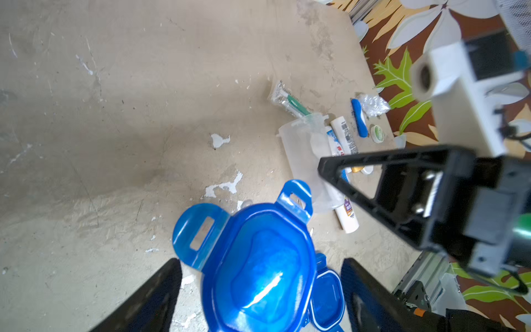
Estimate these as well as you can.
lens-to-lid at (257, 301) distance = 5in
